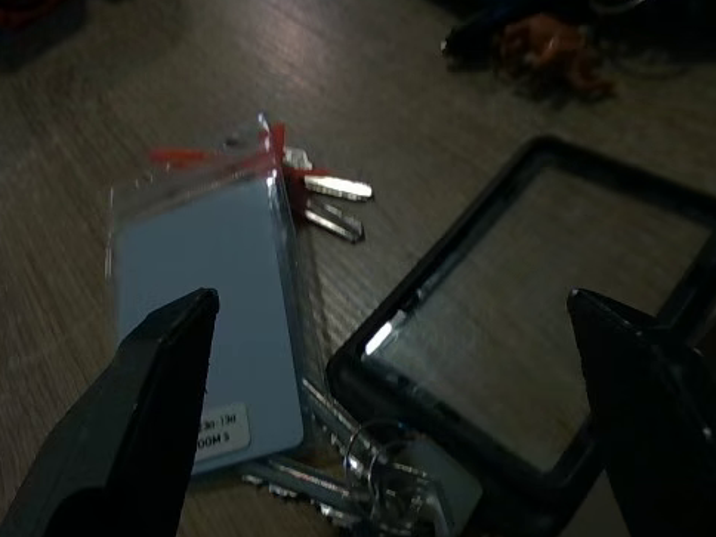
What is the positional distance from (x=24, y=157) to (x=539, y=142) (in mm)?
221

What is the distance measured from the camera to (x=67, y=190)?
0.24 meters

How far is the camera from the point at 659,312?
0.496 ft

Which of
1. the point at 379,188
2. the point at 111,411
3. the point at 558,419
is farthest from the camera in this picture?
the point at 379,188

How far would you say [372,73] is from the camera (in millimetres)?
235

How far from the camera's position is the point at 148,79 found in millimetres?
272

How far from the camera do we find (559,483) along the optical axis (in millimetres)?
134

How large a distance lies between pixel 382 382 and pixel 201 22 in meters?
0.22

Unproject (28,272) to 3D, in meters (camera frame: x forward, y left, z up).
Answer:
(0.214, 0.121, -0.002)

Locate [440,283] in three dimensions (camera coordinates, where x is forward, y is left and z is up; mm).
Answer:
(171, -23, -4)

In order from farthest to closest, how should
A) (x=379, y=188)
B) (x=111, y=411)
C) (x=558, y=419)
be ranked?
(x=379, y=188), (x=558, y=419), (x=111, y=411)

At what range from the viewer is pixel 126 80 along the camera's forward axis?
0.28 meters

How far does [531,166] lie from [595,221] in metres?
0.03

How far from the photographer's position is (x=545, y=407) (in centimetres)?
14.5

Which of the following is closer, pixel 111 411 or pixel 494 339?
pixel 111 411

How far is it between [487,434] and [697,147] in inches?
4.32

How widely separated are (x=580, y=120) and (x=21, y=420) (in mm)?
200

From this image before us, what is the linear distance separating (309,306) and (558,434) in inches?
3.05

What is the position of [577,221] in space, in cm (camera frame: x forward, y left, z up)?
(17.2, -6.4, 1.4)

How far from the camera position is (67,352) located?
0.616 feet

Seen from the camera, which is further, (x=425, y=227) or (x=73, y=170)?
(x=73, y=170)

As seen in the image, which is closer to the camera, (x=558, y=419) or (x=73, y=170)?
(x=558, y=419)

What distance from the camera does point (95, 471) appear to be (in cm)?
6.5
